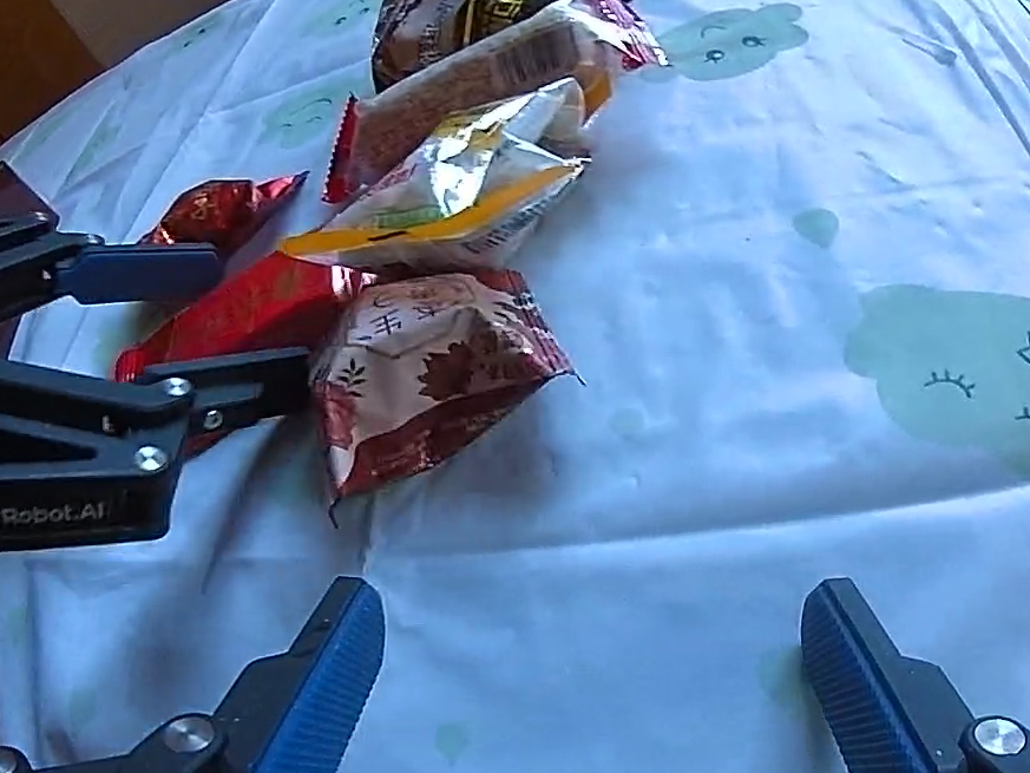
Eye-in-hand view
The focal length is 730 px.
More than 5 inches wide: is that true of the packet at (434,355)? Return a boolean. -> false
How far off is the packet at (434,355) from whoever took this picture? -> Roughly 15.4 centimetres.
